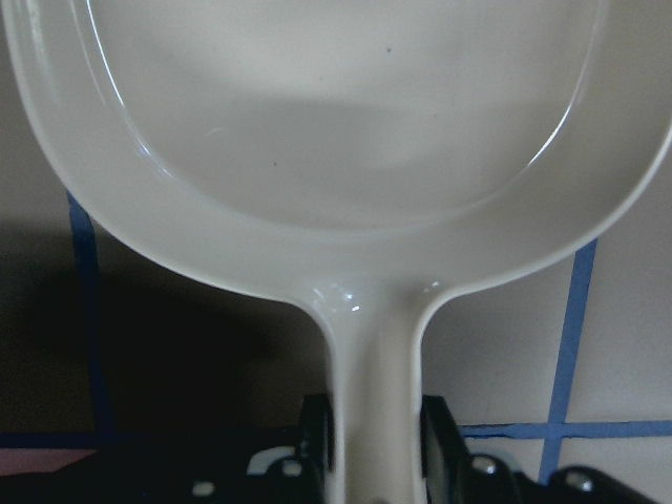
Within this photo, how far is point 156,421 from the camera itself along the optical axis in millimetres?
251

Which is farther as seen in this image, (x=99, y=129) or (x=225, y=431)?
(x=225, y=431)

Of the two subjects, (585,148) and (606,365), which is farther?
(606,365)

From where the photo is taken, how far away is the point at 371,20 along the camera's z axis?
0.193 metres

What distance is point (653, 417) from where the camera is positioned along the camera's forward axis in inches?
10.56

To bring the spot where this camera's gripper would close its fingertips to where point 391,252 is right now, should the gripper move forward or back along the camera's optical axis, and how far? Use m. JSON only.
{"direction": "forward", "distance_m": 0.022}

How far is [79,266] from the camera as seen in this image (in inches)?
8.99

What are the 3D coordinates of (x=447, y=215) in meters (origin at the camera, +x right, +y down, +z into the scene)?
(0.046, -0.015, 0.204)

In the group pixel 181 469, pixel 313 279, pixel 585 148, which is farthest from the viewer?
pixel 181 469

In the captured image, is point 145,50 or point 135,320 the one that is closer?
point 145,50

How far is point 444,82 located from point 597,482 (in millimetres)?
153

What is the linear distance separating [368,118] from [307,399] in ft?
0.374

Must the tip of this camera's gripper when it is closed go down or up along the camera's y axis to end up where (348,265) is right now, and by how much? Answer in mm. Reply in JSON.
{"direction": "up", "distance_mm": 53}

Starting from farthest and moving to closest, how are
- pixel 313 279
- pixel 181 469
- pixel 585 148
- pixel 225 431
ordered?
1. pixel 225 431
2. pixel 181 469
3. pixel 585 148
4. pixel 313 279

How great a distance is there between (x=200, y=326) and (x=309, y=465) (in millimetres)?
140

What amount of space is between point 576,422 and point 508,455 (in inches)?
1.78

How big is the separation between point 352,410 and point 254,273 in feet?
0.172

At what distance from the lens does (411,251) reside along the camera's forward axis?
18.2 centimetres

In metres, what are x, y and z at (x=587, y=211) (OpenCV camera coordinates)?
(0.084, -0.014, 0.164)

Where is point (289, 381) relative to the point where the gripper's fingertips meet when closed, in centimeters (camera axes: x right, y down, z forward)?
(-3.7, 0.9, 9.0)

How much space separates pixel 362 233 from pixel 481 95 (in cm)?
7.5

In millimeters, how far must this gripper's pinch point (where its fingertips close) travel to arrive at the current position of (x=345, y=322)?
36

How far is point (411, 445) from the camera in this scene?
0.472ft

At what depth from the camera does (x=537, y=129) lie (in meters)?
0.203

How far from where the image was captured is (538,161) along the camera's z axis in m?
0.202

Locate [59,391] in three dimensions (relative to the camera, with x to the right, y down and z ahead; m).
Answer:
(-0.140, 0.070, 0.244)

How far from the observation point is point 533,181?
0.195 meters
